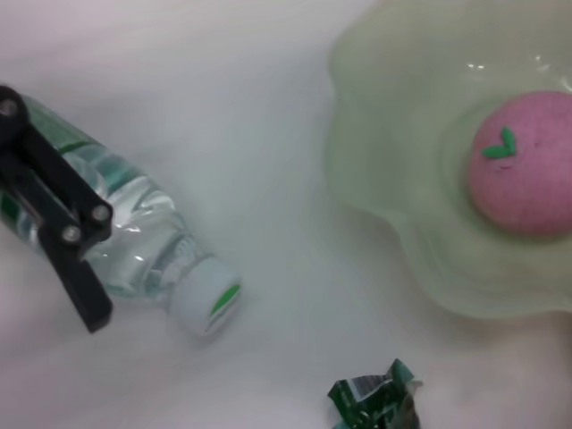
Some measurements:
Q1. Please tell me the depth of the spot at (167, 413) as seen from the camera. Roughly is fine.
A1. ~25 cm

Q2. Straight-line distance, the spot at (491, 306) to the spot at (503, 132)? Roughly is fine.
A2. ~8 cm

Q3. Which one's further back, the spot at (264, 167) or the spot at (503, 132)?
A3. The spot at (264, 167)

